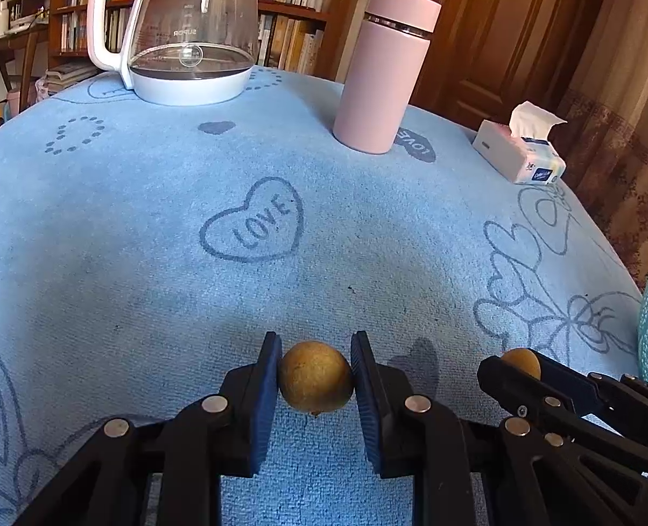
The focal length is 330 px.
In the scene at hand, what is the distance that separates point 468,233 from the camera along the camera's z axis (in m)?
0.250

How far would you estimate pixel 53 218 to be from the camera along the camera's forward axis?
150 millimetres

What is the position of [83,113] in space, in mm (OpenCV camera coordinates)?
(-226, -140, 227)

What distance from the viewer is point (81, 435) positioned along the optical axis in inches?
3.55

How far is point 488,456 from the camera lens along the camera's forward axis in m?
0.065

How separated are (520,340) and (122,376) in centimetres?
22.5

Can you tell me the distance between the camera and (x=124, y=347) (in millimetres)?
123

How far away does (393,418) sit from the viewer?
76 millimetres

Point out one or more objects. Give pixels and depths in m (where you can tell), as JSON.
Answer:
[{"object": "pink flask", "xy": [384, 77], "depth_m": 0.253}, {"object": "tissue pack", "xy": [521, 155], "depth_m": 0.342}, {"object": "glass kettle", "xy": [190, 31]}]

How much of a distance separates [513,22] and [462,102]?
15.98 inches

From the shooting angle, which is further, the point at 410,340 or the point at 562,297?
the point at 562,297

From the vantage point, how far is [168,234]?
0.172 meters

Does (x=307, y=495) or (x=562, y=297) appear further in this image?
(x=562, y=297)

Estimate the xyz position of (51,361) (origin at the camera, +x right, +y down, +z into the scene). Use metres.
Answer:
(-0.119, 0.044, 0.104)

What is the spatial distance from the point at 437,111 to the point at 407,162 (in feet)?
3.346

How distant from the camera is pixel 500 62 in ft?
3.071

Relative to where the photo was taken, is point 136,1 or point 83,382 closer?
point 83,382

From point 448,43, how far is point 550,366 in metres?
1.238
